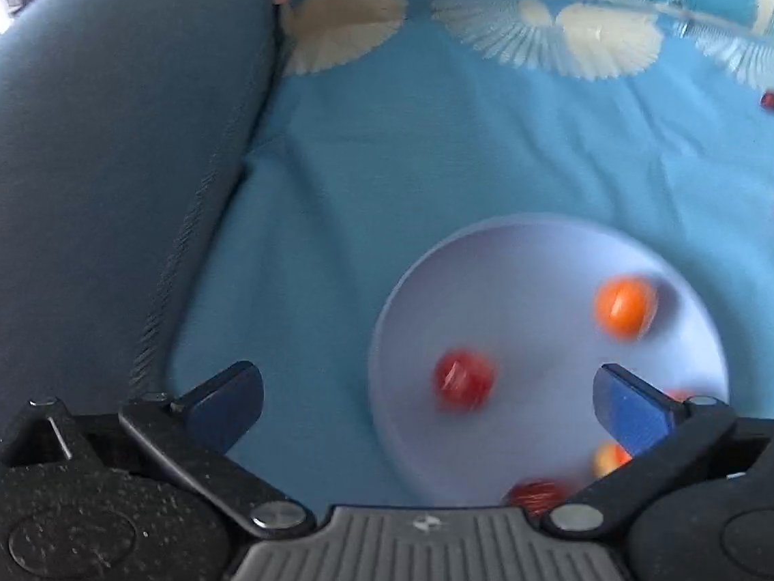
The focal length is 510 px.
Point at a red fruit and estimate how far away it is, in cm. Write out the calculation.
Pixel: (462, 373)
Edge pixels: (433, 374), (493, 384)
Size in pixels = sqrt((493 - 433)**2 + (384 - 374)**2) = 61 px
Real size ~ 3.1 cm
Distance from the camera = focal length * real size / size in pixels = 510 * 3.1 / 61 = 25.9 cm
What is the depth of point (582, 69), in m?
0.474
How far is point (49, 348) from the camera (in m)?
0.161
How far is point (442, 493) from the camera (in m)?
0.212
